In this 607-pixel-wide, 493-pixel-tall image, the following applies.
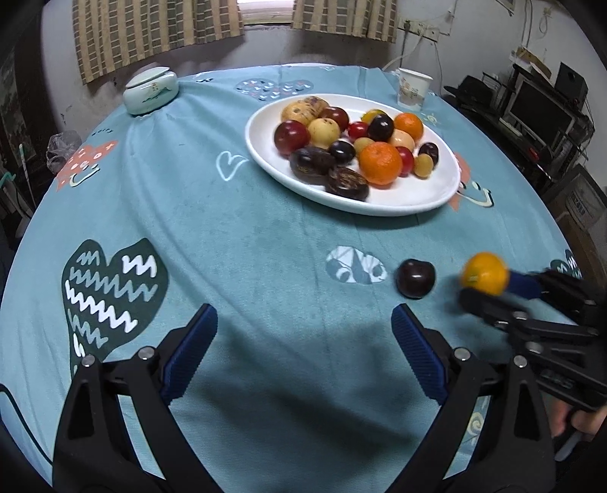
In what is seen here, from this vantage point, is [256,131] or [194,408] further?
[256,131]

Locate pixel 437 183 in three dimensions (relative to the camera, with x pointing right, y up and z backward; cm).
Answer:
(15.3, 6.5, -23.0)

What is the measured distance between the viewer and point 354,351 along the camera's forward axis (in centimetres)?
14.0

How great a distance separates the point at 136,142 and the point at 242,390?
37.4cm

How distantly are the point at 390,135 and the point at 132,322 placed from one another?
0.308 metres

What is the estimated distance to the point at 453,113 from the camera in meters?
0.387

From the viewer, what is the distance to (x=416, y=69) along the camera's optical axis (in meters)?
0.885

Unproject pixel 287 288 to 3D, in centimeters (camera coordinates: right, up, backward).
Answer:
(-1.1, -3.5, -16.5)

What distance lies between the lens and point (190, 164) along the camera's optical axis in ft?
0.804

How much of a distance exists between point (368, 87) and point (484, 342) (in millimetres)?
544

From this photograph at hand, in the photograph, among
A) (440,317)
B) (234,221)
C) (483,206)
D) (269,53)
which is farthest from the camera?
(269,53)

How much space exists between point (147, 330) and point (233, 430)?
0.308 ft

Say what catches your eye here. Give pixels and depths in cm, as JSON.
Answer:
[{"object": "large white oval ceramic plate", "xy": [413, 197], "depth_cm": 22.1}, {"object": "small glossy dark purple plum", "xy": [415, 277], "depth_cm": 15.3}, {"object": "pale green lidded ceramic jar", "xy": [151, 90], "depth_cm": 33.1}, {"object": "white paper cup", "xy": [413, 88], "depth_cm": 34.7}]

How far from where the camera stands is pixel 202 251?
0.178 m

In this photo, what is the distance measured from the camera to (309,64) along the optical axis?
0.525 meters

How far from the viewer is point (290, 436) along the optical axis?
0.104m

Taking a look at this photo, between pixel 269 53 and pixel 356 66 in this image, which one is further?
pixel 269 53

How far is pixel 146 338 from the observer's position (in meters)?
0.132
